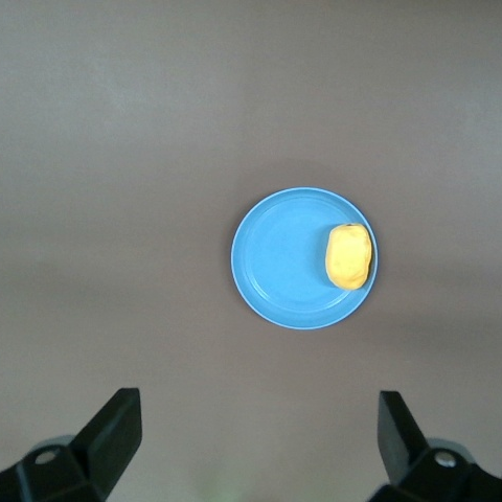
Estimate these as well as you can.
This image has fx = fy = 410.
With 12 o'clock as straight ahead, which is closer to the direction of the potato at (x=348, y=256) for a viewer in front of the camera looking back at it: 3 o'clock or 9 o'clock?
=> 9 o'clock
Scanning the photo from its left edge to its right, does the centre come before or after the potato at (x=348, y=256)?
=> before
